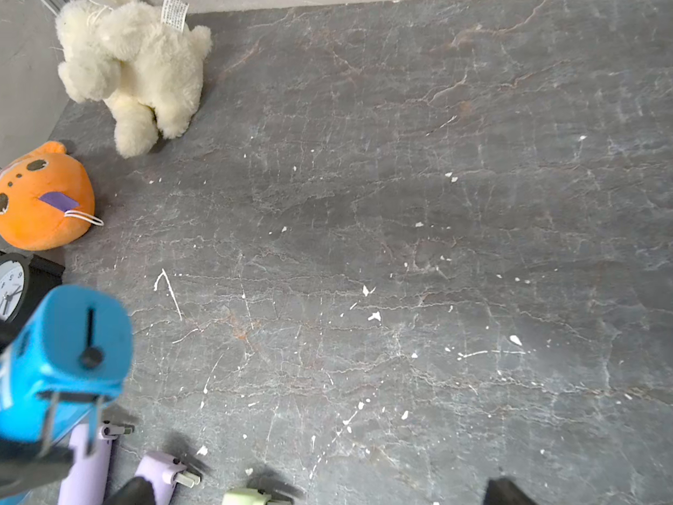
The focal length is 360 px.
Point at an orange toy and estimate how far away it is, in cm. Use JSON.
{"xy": [43, 199], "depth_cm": 39.7}
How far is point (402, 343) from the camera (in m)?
0.304
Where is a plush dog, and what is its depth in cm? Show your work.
Position in the image: (133, 64)
Opposite edges: (75, 0), (190, 118)
Apparent size = sqrt((190 - 75)^2 + (118 - 0)^2) = 165 px
Real size: about 20.3 cm
Distance = focal length * real size / apparent size = 360 * 20.3 / 165 = 44.3 cm
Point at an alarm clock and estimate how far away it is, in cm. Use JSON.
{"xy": [14, 282], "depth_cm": 44.0}
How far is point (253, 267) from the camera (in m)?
0.375
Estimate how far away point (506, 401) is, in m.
0.267
